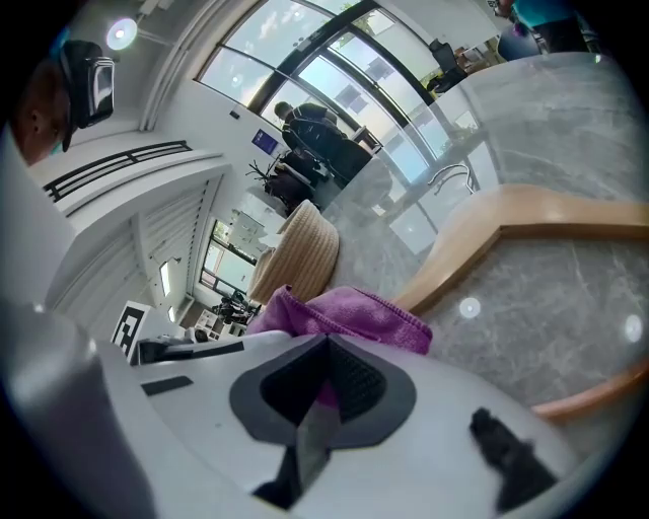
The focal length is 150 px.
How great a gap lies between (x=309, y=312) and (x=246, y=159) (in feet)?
11.482

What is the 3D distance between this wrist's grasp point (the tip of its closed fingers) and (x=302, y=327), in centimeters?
3.2

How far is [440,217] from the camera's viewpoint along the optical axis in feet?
0.432

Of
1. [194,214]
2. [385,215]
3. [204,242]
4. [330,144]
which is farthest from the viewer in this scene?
[204,242]

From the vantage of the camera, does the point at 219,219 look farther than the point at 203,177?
Yes

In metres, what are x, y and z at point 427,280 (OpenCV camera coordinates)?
(0.080, 0.017, 0.110)

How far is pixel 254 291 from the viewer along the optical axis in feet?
0.665

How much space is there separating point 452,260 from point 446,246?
0.015m

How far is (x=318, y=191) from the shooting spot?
279.5 centimetres

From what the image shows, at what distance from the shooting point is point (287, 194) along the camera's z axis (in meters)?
2.221

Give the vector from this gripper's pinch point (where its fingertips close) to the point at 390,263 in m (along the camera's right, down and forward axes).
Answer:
(0.075, -0.049, 0.051)

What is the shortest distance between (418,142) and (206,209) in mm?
4274

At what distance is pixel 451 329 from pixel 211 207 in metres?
4.358

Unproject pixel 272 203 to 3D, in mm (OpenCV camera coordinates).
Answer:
(-1063, -1086, 2785)

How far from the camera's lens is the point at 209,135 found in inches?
84.41

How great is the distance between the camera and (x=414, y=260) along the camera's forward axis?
134mm

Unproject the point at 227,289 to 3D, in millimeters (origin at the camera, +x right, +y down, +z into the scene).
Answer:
(-3815, 1161, 5238)

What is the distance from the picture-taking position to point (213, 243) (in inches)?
158.43

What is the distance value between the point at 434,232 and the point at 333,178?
9.623ft

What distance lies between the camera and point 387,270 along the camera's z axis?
15.5 cm

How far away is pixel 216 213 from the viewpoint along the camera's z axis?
3186mm

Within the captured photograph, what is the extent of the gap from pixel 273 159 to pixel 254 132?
2.178 ft

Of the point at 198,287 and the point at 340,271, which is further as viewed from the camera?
the point at 198,287

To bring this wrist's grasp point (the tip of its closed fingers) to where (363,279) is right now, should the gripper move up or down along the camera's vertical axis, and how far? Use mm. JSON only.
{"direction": "up", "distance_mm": 29}

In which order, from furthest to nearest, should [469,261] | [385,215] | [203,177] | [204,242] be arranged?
1. [204,242]
2. [203,177]
3. [385,215]
4. [469,261]

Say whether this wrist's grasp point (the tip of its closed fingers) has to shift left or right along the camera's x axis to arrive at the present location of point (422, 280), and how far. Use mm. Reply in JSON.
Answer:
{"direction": "right", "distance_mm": 85}

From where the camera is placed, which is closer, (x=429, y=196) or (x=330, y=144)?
(x=429, y=196)
